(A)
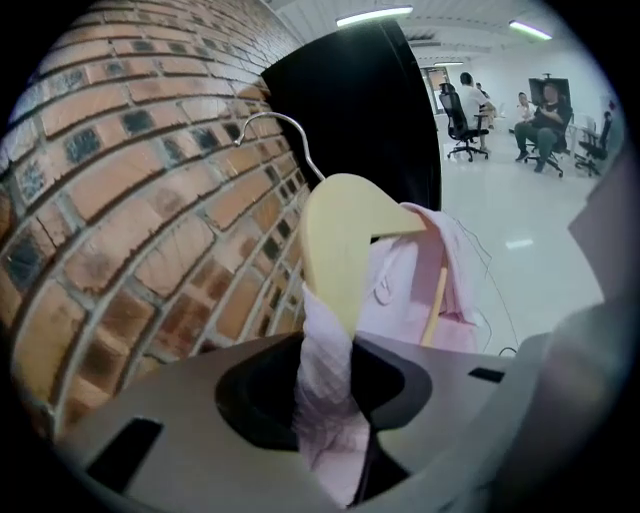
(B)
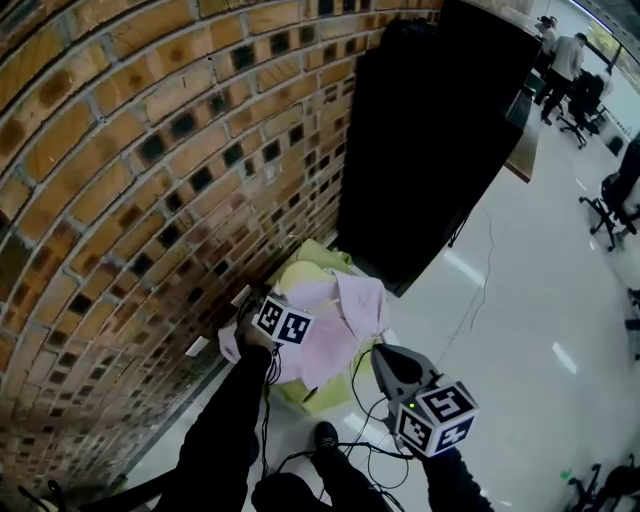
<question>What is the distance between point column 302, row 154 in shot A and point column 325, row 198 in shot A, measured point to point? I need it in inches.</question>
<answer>18.1 inches.</answer>
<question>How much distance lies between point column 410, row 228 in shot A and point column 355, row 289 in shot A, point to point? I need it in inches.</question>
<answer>3.0 inches.</answer>
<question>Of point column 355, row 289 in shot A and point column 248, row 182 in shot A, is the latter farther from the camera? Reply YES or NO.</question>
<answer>YES.</answer>
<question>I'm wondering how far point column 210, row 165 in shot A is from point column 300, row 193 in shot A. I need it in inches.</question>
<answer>12.0 inches.</answer>
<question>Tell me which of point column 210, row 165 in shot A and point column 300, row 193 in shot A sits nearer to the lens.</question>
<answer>Point column 210, row 165 in shot A.</answer>
